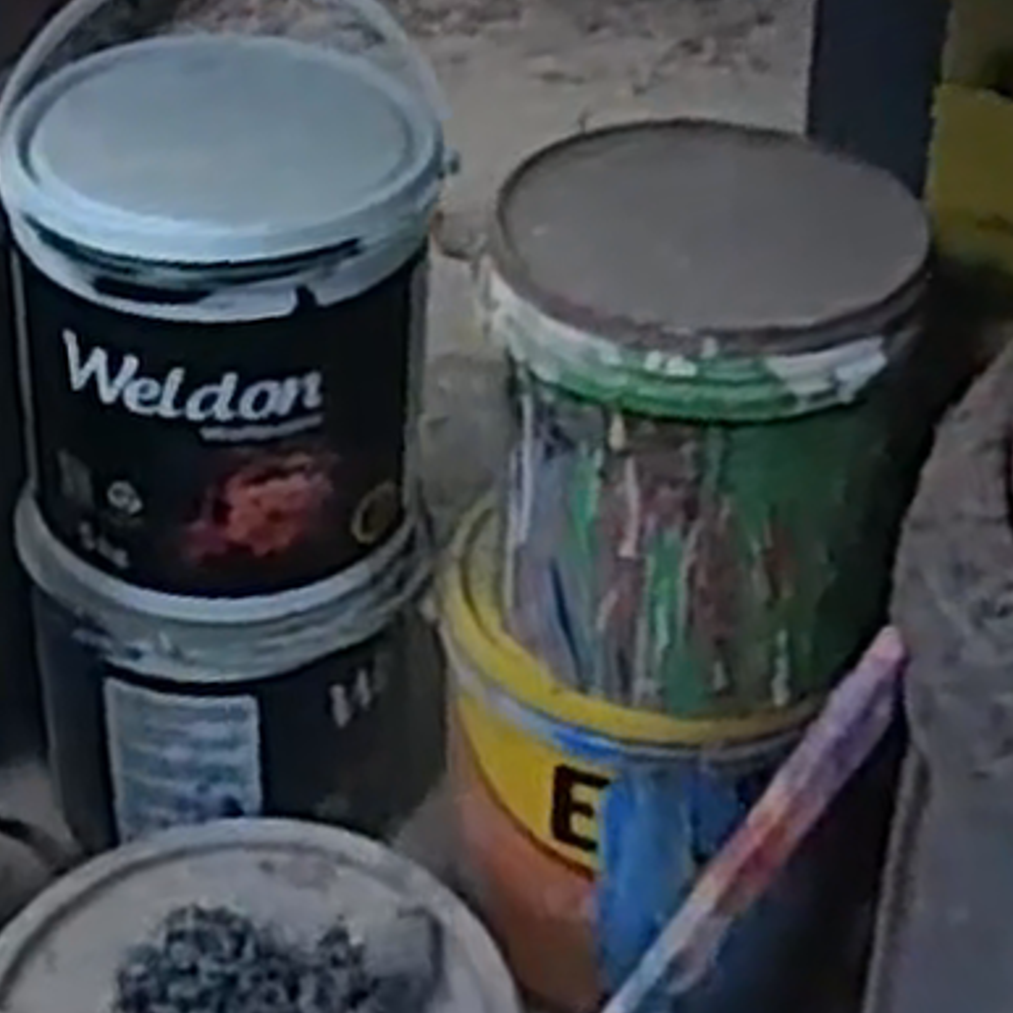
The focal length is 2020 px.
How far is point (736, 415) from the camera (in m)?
0.70
